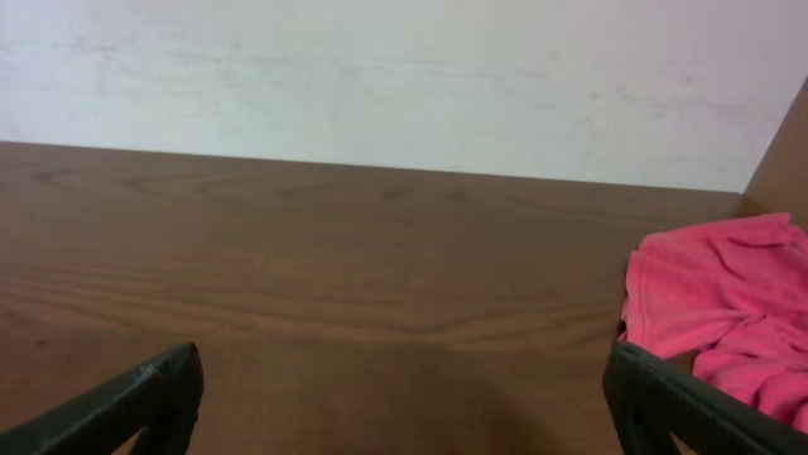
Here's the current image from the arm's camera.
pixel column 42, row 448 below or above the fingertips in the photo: below
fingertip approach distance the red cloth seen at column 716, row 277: 26.2 cm
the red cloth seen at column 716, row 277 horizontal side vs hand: right
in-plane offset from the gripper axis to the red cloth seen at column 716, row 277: right 29.9 cm, then down 13.4 cm
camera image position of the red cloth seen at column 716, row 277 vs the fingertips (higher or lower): higher
